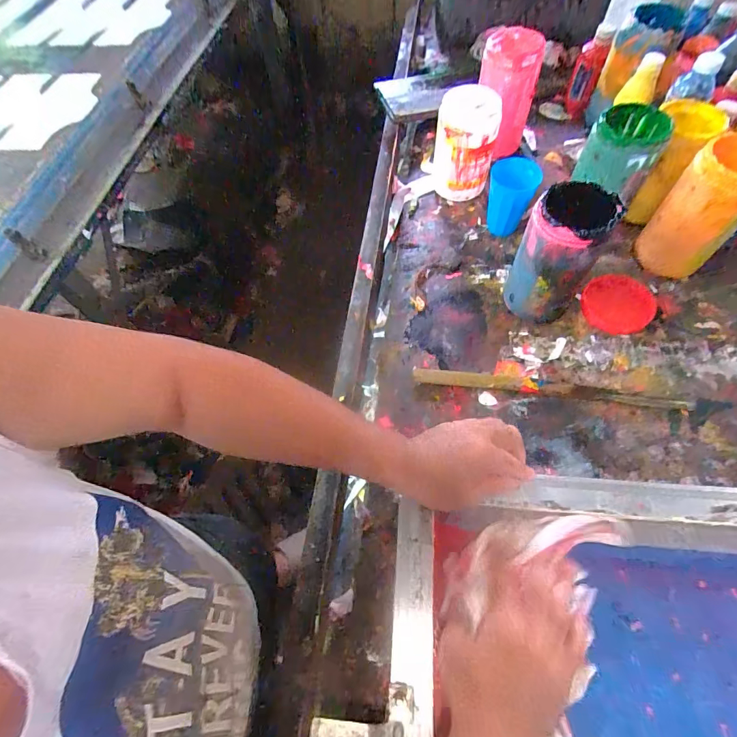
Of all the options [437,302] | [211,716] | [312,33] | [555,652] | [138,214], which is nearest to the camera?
[211,716]

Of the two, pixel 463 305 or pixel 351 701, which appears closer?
pixel 351 701

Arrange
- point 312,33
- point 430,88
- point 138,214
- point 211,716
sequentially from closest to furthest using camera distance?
point 211,716
point 430,88
point 312,33
point 138,214

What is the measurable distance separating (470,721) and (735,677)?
271 mm

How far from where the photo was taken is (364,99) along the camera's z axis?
793 mm

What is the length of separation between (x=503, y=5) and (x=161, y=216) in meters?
2.145

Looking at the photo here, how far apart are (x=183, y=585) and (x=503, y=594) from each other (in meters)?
0.287

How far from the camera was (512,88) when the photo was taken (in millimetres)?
645

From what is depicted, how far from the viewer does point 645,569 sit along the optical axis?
0.412 metres

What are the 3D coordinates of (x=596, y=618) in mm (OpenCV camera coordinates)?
(231, 254, 395)

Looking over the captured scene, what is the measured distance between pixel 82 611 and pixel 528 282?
0.539 m

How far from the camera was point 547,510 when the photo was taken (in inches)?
16.70

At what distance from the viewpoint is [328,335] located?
1.837m

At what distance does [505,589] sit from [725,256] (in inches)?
24.34

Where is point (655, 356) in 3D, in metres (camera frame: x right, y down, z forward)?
(0.394, -0.016, 0.535)

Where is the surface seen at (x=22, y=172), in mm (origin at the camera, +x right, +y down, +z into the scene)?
(-793, -448, 892)

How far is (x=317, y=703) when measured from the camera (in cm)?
38.0

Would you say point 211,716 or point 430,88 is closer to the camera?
point 211,716

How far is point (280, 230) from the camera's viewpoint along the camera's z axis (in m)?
2.229

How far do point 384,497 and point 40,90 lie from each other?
1.496m

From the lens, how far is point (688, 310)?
56.9 cm

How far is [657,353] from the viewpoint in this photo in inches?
21.17

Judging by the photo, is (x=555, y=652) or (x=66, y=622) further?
(x=555, y=652)
